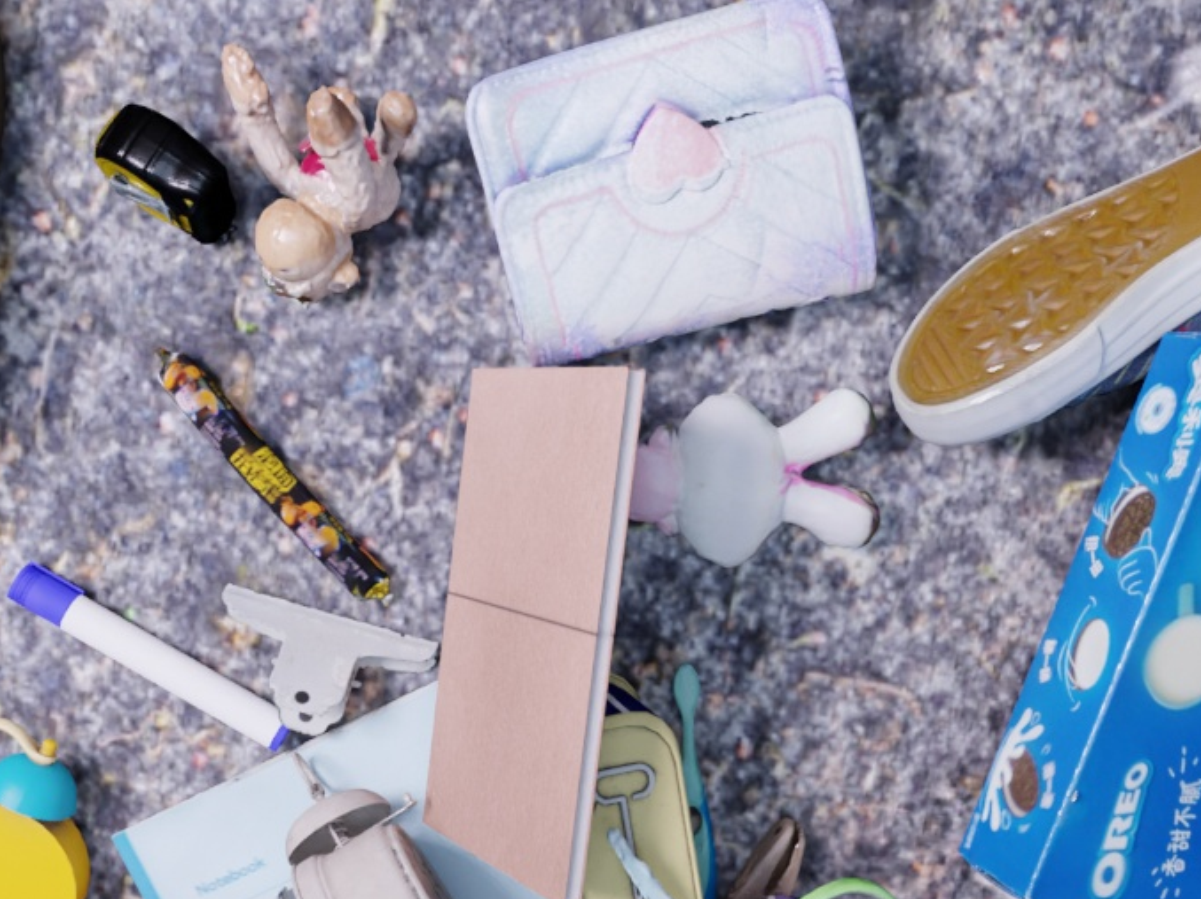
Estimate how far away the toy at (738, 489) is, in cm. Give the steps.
Edge pixels: (629, 511), (877, 511)
Physical span: about 11.0 cm
Span in pixels = 877 - 629 = 248 px
Focal length: about 1630 px
Depth = focal length * physical span / span in pixels = 1630 * 11.0 / 248 = 72.3 cm
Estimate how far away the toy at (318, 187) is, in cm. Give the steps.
Edge pixels: (228, 44), (348, 289)
Physical span: about 11.7 cm
Span in pixels = sqrt((348 - 228)^2 + (289 - 44)^2) = 273 px
Depth = focal length * physical span / span in pixels = 1630 * 11.7 / 273 = 69.9 cm
